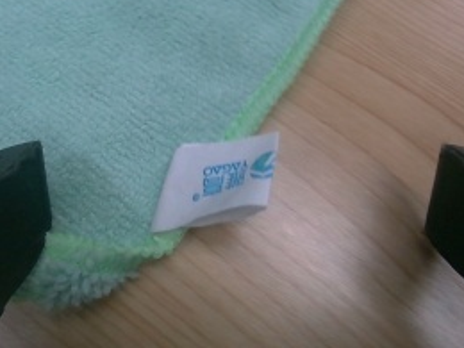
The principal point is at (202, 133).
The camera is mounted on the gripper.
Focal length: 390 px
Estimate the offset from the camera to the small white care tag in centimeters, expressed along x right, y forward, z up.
[0.4, 9.5, -1.2]

